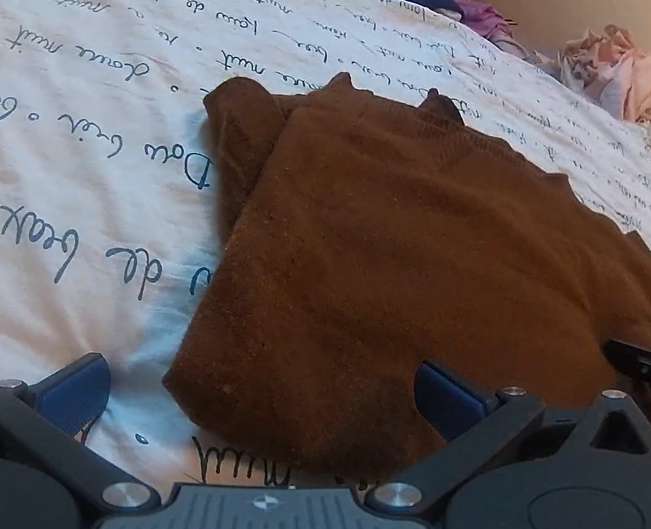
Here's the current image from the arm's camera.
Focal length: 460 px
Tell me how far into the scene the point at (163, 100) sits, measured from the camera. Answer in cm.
The distance between the lens and the point at (163, 100) is 23.0 centimetres.
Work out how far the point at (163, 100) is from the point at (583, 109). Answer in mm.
The vector from the point at (163, 100) to the point at (583, 109) has a length of 642 millimetres.
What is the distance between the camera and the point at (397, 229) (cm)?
The camera is separated from the point at (397, 229) by 21.9 centimetres.
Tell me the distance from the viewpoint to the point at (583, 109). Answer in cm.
The camera is separated from the point at (583, 109) by 61.1 centimetres.
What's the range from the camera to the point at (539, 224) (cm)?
Measured from the camera, the point at (539, 224) is 29.7 centimetres away.
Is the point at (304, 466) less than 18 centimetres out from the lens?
yes
